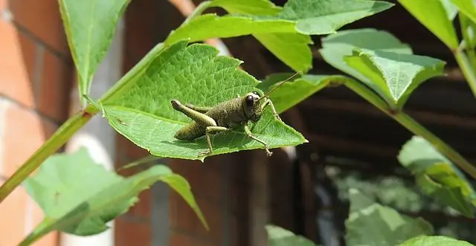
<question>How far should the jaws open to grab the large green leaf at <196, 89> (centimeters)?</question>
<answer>My estimate is 4.2 centimeters.</answer>
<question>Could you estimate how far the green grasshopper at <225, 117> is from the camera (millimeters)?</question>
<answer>The green grasshopper at <225, 117> sits about 367 millimeters away.</answer>
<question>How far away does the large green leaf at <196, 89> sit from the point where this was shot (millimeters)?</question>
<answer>Around 337 millimeters.</answer>
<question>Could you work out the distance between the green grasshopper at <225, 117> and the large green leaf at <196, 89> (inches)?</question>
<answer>Looks like 1.3 inches.</answer>
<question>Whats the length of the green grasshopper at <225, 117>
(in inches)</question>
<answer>I'd put the green grasshopper at <225, 117> at 2.1 inches.</answer>
